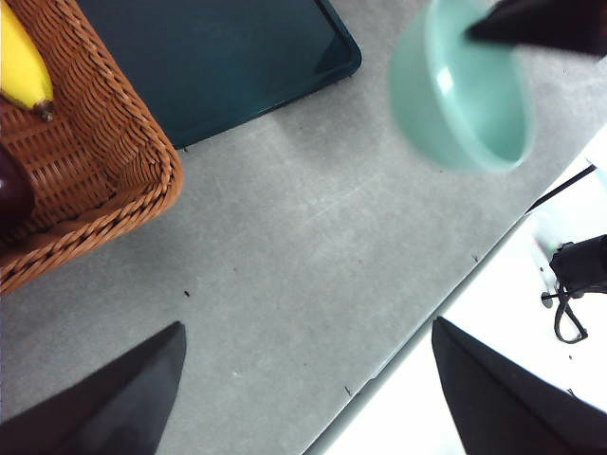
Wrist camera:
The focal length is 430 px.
can u tell if the basket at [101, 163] is left or right of gripper left
Suppose you drive the end effector forward by 140 mm. Would you still come up short of the banana? (Y/N) Y
How distant is the dark tray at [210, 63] from the gripper fingertips in mm? 343
Along the tool's pointing axis, how far past the tip is the basket in mm? 212
which direction should the robot hand go, and how much, to face the banana straight on
Give it in mm. Use signs: + is left and down. (184, -60)
